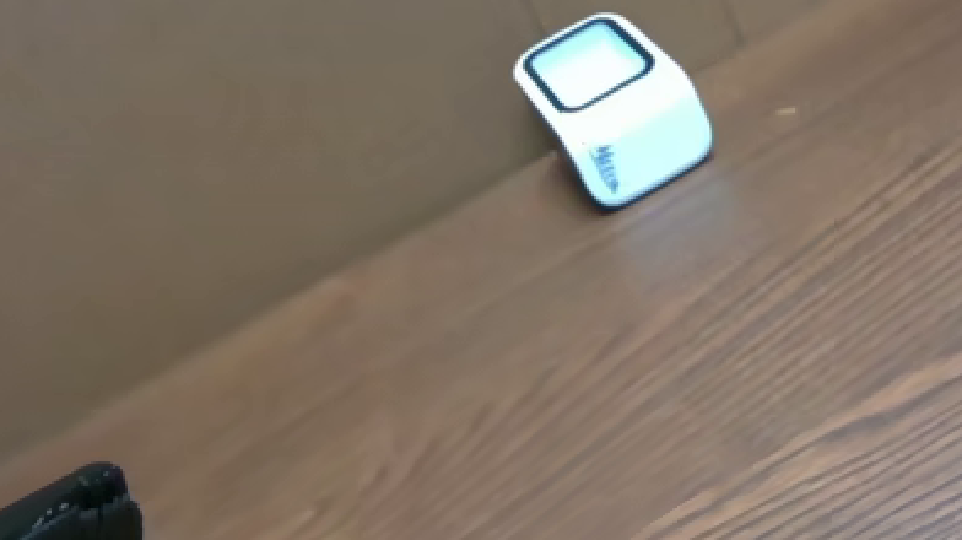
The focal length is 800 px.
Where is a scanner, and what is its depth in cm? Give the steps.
Pixel: (612, 114)
Endpoints: (558, 140), (679, 65)
Apparent span = √((679 - 558)² + (140 - 65)²) = 142 px
Actual span ≈ 9.1 cm
Distance from the camera = focal length × actual span / apparent span = 800 × 9.1 / 142 = 51.3 cm
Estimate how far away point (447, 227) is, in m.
0.614
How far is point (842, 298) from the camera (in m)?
0.359
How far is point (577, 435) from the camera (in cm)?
36.2
